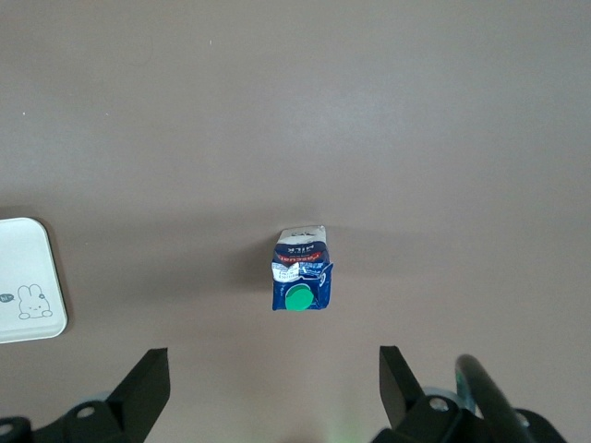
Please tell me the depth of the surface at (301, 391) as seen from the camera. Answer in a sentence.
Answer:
The range from the camera to the surface at (301, 391) is 67.6 cm.
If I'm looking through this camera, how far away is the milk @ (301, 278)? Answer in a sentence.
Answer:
Judging by eye, the milk @ (301, 278) is 42.5 cm from the camera.
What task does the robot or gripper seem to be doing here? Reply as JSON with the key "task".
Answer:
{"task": "reaching to pick up the small carton"}
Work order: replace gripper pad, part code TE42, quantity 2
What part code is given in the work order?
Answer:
TE42
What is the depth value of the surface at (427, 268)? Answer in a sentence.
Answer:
The distance between the lens and the surface at (427, 268) is 62.9 cm.
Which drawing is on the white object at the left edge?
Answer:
a simple bunny-like animal
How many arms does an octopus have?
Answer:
An octopus has eight arms.
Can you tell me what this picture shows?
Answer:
A small blue and white carton with a green cap lies on a plain grey-beige surface, with part of a white object with a cartoon drawing at the left and two dark gripper fingers at the bottom.
